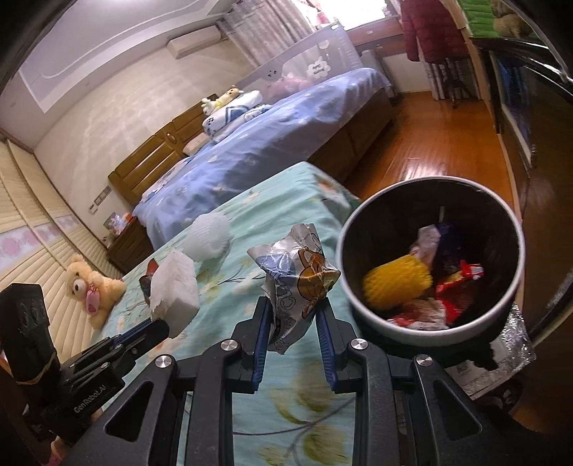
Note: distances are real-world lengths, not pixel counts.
<question>I'm wondering how far point (229, 406) is from point (200, 358). Answer in a sentence.</question>
<answer>They're about 2.2 centimetres apart.</answer>
<question>camera distance: point (417, 153) less than point (272, 426)? Reply YES or NO.</question>
<answer>NO.</answer>
<question>which is nearer, point (403, 119) or point (200, 358)
Answer in a sentence.</question>
<answer>Point (200, 358) is closer to the camera.</answer>
<question>I want to know how far point (229, 406) is from the camera. Tell me briefly.</question>
<answer>Maybe 5.4 centimetres.</answer>
<question>Depth of point (292, 137) from the viewer? Tell me briefly.</question>
<answer>Approximately 79.3 centimetres.</answer>
<question>What's the z-distance of point (109, 161) from the camera? Answer in a sentence.</question>
<answer>It's roughly 169.1 centimetres from the lens.</answer>
